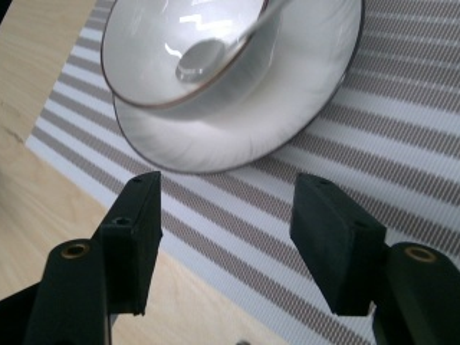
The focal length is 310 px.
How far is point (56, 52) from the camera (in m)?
0.371
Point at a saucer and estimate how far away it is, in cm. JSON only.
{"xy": [214, 143], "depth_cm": 21.8}
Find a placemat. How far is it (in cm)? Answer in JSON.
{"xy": [401, 140], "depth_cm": 17.0}
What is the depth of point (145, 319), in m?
0.225
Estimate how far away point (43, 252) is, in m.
0.299
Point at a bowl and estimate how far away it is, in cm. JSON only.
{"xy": [153, 30], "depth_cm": 21.3}
